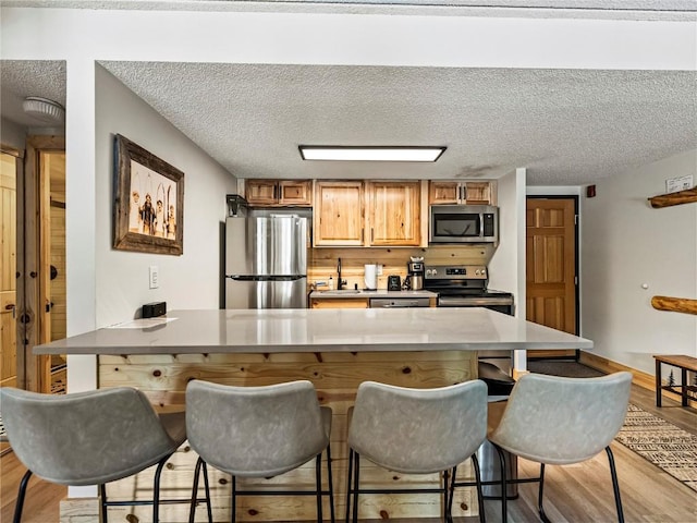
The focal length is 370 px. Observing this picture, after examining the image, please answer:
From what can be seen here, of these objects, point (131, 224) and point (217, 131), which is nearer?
point (131, 224)

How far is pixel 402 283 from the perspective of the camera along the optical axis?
176 inches

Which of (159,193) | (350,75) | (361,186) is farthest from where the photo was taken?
(361,186)

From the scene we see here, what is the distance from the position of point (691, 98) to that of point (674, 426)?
2350mm

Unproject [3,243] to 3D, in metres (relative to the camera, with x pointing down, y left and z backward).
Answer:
(-0.15, 2.79, -2.96)

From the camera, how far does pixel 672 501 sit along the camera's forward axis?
6.38ft

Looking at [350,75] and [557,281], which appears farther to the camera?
[557,281]

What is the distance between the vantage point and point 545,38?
1812 millimetres

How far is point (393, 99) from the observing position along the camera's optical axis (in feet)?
7.02

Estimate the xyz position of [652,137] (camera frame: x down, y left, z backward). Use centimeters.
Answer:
(-97, -239, -286)

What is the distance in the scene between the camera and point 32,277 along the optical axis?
2.82m

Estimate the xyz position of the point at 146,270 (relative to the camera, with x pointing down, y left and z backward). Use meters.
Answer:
(0.06, 1.21, -2.18)

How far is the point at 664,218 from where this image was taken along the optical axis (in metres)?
3.52

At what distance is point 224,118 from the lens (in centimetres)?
242

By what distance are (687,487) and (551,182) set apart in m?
3.31

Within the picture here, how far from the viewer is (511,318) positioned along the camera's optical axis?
207 cm

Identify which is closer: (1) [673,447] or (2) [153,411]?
(2) [153,411]

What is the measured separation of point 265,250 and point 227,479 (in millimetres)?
2165

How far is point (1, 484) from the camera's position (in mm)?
2129

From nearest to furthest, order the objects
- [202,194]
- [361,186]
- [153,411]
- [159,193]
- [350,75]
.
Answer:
[153,411]
[350,75]
[159,193]
[202,194]
[361,186]

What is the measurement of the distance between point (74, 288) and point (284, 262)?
6.46 ft

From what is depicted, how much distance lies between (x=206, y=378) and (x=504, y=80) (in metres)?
2.13

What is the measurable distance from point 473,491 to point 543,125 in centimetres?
235
